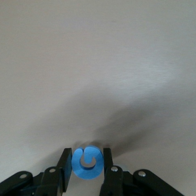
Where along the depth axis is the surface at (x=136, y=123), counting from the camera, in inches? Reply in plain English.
The photo places the surface at (x=136, y=123) at a depth of 6.6 inches.
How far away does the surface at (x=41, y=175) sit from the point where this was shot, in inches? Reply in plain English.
The surface at (x=41, y=175) lies at roughly 4.7 inches from the camera.
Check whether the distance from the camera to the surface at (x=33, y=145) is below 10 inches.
Yes.
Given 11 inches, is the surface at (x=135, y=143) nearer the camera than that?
Yes.
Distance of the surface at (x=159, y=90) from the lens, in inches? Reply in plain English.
Relative to the camera, the surface at (x=159, y=90) sits at a depth of 6.5 inches.
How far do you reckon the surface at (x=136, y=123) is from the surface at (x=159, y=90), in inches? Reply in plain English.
The estimated distance from the surface at (x=159, y=90) to the surface at (x=136, y=123) is 1.7 inches.
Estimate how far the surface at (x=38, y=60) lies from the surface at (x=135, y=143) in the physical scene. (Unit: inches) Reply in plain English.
From the surface at (x=135, y=143) to the surface at (x=38, y=60) it is 5.7 inches.
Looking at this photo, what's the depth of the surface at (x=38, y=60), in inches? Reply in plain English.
The camera is separated from the surface at (x=38, y=60) by 7.4 inches.
